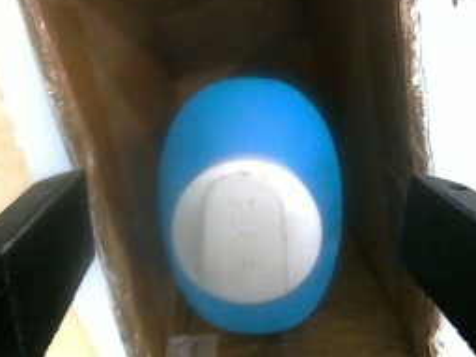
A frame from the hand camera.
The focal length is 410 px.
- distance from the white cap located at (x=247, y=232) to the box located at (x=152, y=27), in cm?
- About 18.1 centimetres.
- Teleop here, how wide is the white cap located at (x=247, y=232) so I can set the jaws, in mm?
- Maybe 33 millimetres.
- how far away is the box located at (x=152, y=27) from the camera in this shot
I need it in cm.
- Estimated at 23.2 centimetres.
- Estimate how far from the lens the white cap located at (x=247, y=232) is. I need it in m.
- Roughly 0.087 metres.
